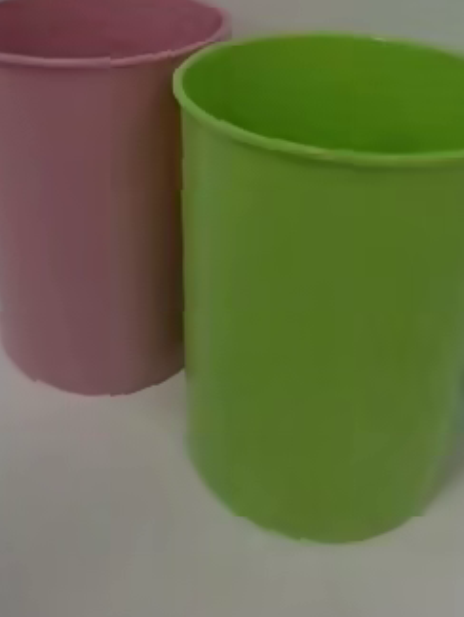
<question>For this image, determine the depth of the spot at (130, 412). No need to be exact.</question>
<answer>47 centimetres</answer>
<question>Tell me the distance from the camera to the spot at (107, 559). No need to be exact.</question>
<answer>39 centimetres</answer>
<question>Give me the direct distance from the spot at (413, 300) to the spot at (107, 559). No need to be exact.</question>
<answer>20 centimetres</answer>
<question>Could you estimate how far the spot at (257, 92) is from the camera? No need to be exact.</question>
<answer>39 centimetres</answer>
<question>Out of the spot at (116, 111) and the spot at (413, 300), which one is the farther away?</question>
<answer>the spot at (116, 111)</answer>
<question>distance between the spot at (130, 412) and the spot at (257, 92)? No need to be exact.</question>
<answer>21 centimetres</answer>
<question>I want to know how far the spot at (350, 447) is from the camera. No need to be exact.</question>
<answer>36 centimetres</answer>
